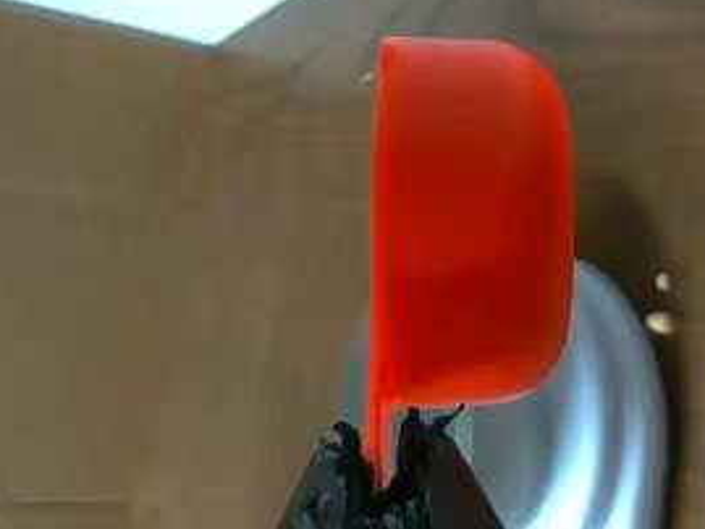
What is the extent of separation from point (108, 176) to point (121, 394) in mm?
279

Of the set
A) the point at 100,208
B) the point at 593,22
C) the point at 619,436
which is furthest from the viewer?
the point at 100,208

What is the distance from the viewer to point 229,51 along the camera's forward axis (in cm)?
102.8

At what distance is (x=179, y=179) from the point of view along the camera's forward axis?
1116 mm

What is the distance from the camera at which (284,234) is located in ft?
2.518

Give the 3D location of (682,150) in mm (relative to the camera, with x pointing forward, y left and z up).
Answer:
(346, -136, 47)

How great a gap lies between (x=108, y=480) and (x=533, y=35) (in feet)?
2.864

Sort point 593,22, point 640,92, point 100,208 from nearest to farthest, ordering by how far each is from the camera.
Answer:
point 640,92 < point 593,22 < point 100,208

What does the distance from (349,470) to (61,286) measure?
3.425ft

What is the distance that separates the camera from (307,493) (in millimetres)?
89

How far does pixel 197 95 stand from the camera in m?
1.115

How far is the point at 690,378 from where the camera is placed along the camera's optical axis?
0.331 meters

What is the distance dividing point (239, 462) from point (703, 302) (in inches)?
21.65

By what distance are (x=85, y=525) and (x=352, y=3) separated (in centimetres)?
76.5

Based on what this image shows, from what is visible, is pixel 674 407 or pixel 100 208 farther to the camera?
pixel 100 208

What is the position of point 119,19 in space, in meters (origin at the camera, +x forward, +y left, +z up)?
(1.039, 0.290, 0.305)

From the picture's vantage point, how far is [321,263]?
2.239 feet

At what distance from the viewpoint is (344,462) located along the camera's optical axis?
9.4 centimetres

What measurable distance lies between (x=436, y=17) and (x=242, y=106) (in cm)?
42.2

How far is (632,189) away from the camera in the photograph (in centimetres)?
36.9

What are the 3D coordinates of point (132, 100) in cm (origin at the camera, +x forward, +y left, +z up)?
(108.6, 28.3, 21.2)

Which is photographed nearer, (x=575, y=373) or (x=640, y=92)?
(x=575, y=373)
